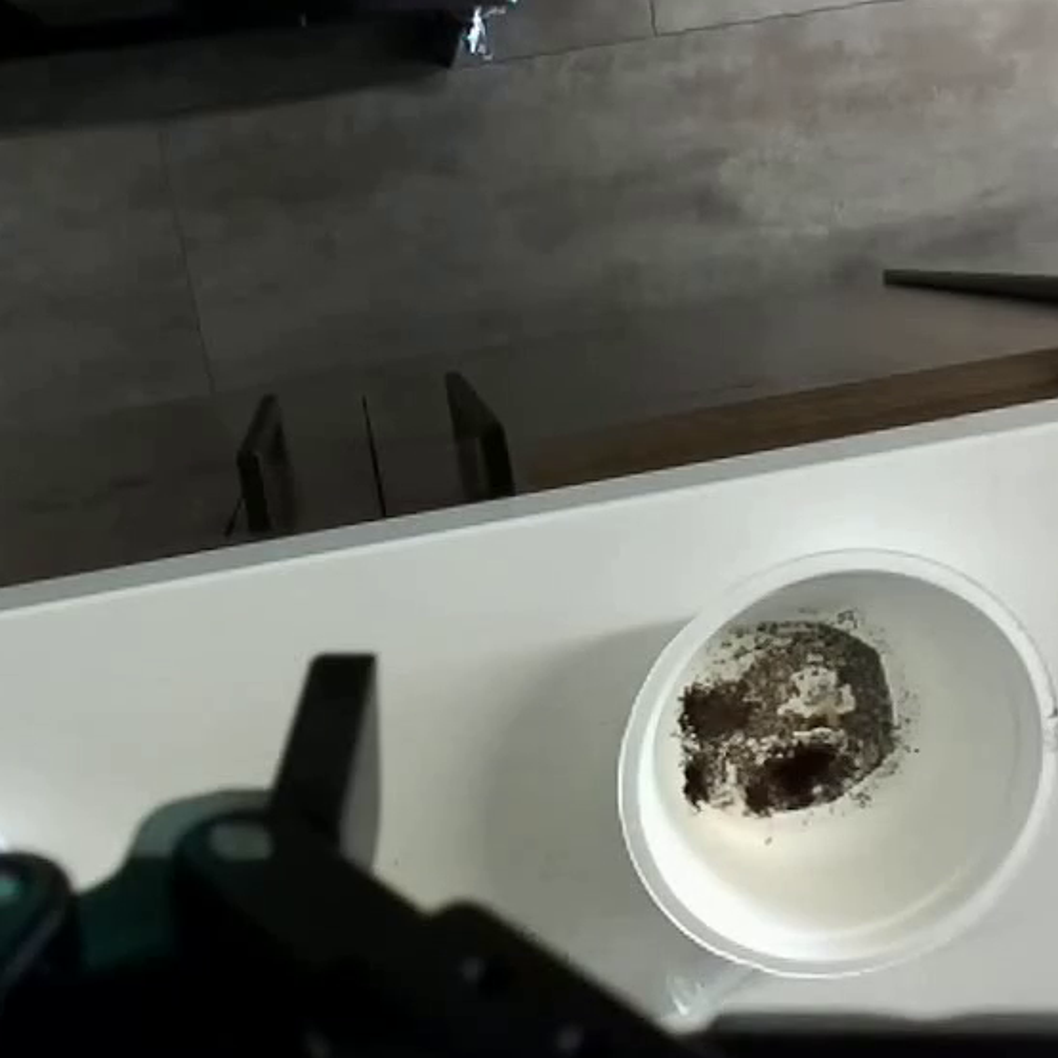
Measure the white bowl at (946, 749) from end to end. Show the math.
Physical span ~ 15.1 cm
Edges: (768, 970), (906, 555)
Span in the image = sqrt((906 - 768)**2 + (970 - 555)**2) = 437 px
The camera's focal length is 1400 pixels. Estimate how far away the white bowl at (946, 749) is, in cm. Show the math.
Depth = focal length * physical span / span in the image = 1400 * 15.1 / 437 = 48.4 cm
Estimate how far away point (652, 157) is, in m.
1.405
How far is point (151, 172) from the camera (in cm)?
130.2
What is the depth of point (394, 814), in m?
0.517
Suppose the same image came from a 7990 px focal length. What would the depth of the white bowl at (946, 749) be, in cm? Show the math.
Depth = focal length * physical span / span in the image = 7990 * 15.1 / 437 = 276.1 cm
